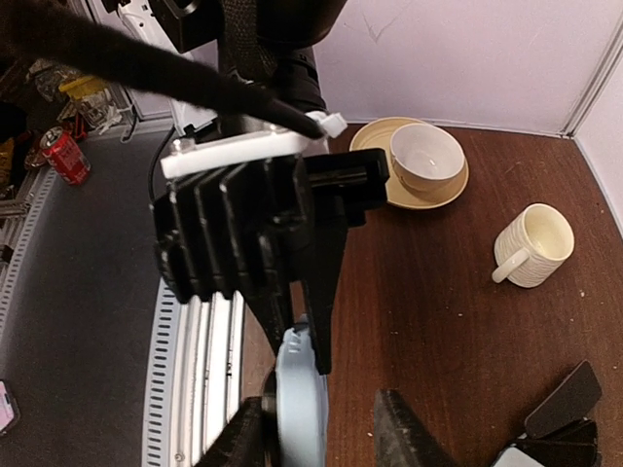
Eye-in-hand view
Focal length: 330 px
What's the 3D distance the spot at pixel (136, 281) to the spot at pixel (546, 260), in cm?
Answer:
~56.9 cm
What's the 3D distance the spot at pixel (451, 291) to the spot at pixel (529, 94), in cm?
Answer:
~48.3 cm
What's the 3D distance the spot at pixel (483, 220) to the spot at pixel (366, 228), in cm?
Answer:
~19.3 cm
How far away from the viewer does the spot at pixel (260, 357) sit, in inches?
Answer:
~15.2 in
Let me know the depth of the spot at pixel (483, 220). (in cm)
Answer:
~48.0 cm
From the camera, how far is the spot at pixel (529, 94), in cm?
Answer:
~56.4 cm
